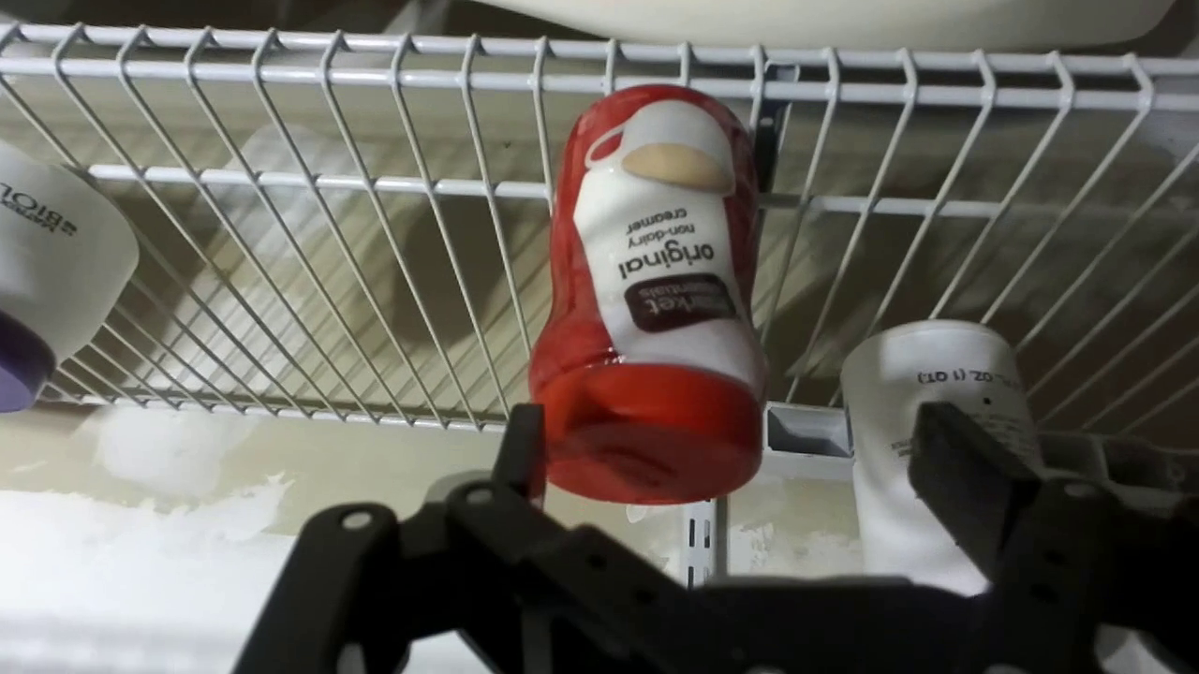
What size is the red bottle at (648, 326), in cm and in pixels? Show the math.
True size ~ 13.2 cm
Opposite edges: (648, 86), (648, 503)
Apparent size = 503 - 86 = 417 px
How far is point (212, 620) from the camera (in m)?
0.46
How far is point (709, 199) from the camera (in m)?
0.20
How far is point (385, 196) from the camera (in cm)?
29.3
